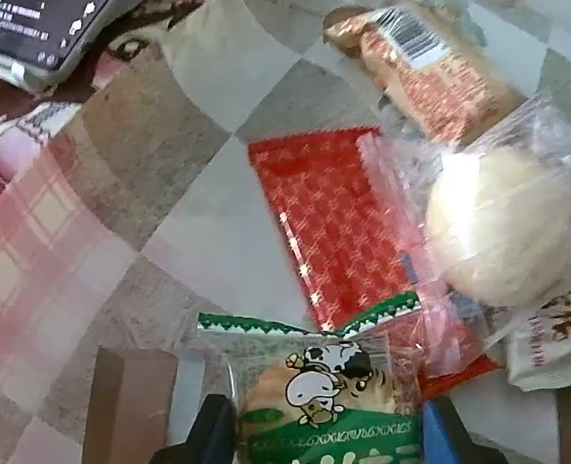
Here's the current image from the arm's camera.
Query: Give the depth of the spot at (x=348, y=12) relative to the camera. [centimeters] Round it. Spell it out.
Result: twenty-six centimetres
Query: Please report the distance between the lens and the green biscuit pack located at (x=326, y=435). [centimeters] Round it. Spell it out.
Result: ten centimetres
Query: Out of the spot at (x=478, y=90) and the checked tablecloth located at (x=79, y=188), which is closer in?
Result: the checked tablecloth located at (x=79, y=188)
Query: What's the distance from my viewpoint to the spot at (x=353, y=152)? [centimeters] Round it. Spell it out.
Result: nineteen centimetres
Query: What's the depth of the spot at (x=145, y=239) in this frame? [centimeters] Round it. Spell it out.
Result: sixteen centimetres
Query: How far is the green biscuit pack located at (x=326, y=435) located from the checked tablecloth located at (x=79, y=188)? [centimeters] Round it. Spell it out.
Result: eleven centimetres
